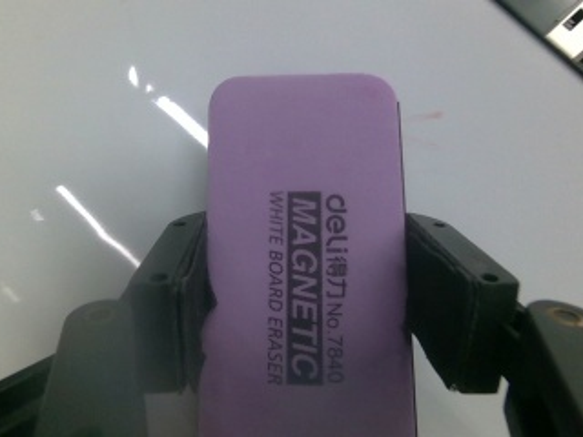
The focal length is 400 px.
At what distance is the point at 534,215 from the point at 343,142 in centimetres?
8.6

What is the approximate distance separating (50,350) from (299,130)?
95 mm

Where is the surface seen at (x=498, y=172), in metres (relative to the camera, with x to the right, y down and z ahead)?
(0.070, -0.016, 0.138)

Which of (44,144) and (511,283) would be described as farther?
(44,144)

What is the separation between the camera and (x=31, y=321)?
11.2 cm

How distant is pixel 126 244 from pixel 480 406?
118mm

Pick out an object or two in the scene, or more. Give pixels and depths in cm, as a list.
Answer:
- board (20, 110): 12.3 cm
- purple eraser (312, 237): 8.7 cm

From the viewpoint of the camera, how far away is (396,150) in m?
0.089

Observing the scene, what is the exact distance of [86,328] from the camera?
59mm

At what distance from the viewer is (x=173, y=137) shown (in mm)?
127

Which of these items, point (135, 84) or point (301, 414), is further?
point (135, 84)

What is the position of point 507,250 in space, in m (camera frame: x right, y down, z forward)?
(0.071, 0.010, 0.134)

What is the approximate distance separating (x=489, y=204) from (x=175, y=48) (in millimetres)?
118

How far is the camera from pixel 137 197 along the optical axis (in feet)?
0.399

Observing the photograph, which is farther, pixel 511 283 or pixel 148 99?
pixel 148 99

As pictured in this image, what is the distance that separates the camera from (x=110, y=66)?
5.06 inches

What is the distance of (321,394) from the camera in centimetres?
8.5

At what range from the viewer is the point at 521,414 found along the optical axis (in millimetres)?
66
